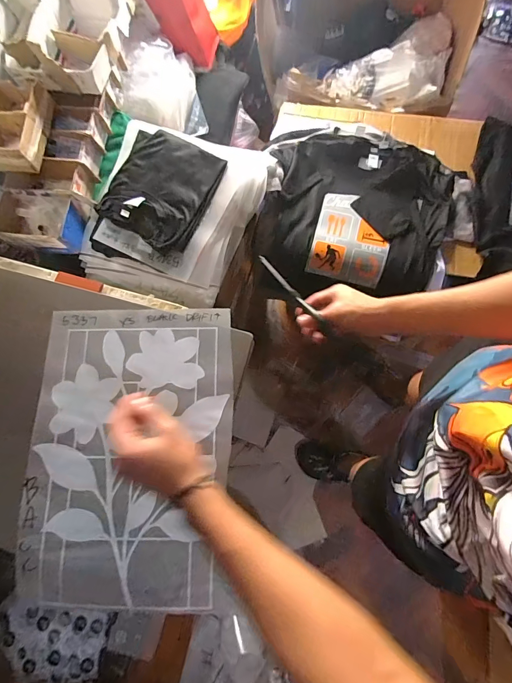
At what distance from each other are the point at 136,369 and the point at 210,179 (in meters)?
0.45

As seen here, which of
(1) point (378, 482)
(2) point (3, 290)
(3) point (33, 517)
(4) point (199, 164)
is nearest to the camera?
(3) point (33, 517)

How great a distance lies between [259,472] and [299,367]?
40.5 cm

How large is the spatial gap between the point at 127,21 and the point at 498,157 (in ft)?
3.40

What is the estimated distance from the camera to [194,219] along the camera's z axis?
0.75 m

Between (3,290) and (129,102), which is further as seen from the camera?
(129,102)

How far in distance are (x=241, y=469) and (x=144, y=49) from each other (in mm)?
1282

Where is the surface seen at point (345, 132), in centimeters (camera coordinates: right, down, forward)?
(24.4, -57.0, 97.4)

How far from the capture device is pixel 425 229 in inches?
36.08

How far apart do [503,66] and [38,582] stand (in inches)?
101.18

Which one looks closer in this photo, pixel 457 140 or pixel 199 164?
pixel 199 164

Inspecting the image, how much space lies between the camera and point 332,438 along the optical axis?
136.6cm

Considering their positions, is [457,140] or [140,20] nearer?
[140,20]

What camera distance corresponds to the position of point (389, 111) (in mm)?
1090

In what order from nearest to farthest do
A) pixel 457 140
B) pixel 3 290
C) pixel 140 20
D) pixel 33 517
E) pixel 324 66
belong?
pixel 33 517
pixel 3 290
pixel 140 20
pixel 457 140
pixel 324 66

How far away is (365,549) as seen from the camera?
124.3 cm

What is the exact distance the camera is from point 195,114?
1033mm

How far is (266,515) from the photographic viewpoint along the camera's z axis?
127.0 centimetres

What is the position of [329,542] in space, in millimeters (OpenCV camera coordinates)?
(247, 676, 1255)

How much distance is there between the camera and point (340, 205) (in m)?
0.97

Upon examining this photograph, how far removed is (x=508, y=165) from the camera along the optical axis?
97.3 cm

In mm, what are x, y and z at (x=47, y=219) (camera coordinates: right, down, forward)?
(-447, -262, 775)

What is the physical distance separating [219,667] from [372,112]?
5.273ft
